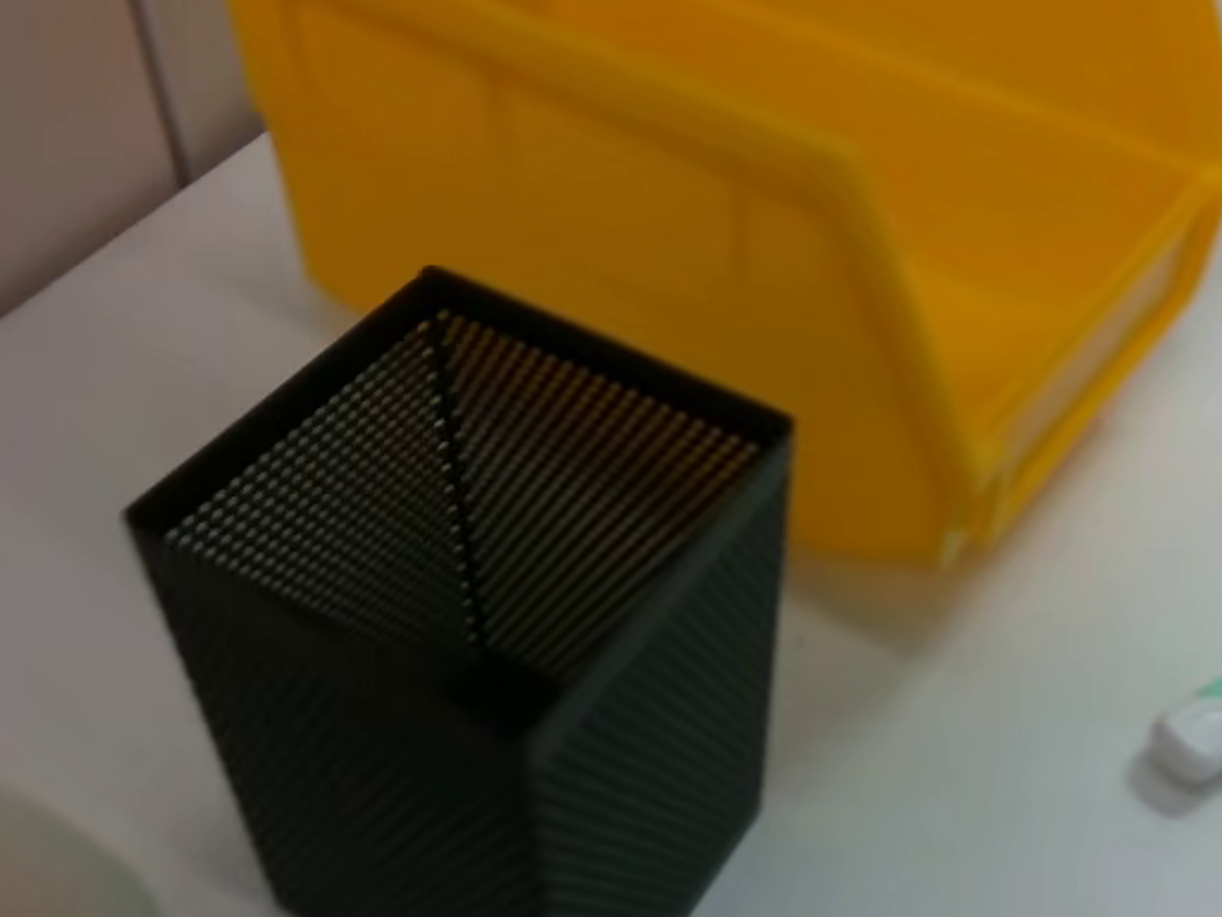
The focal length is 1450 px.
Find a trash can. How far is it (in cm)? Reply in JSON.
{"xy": [843, 318], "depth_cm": 27.4}
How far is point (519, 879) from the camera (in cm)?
20.7
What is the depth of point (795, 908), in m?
0.282
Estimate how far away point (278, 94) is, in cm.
35.2
